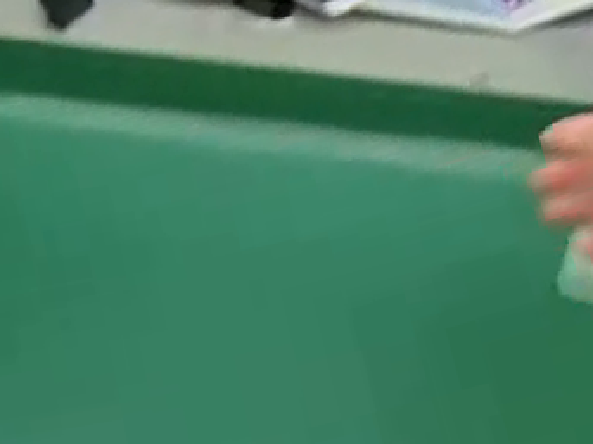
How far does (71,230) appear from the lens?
0.820m

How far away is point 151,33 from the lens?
81.8cm

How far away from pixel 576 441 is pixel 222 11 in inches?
14.87

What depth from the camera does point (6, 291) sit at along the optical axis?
0.803m

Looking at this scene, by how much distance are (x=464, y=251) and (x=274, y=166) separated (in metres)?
0.146

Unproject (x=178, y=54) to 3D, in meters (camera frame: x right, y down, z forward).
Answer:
(-0.084, -0.120, 0.822)

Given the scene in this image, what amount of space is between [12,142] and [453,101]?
30.7cm

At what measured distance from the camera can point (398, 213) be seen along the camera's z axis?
82.7 centimetres

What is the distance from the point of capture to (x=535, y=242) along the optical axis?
2.602ft

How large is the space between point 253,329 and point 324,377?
6.1 centimetres

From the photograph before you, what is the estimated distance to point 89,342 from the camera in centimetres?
82.1

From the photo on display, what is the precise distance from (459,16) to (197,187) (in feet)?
0.737

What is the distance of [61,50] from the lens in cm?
80.0

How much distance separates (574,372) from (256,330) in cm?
21.9

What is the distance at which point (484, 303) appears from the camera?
0.810 m

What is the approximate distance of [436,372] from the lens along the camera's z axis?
81.9 centimetres

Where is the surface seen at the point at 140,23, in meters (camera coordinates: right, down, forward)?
(-0.110, -0.141, 0.814)

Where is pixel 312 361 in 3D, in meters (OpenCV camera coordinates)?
(0.011, 0.100, 0.837)
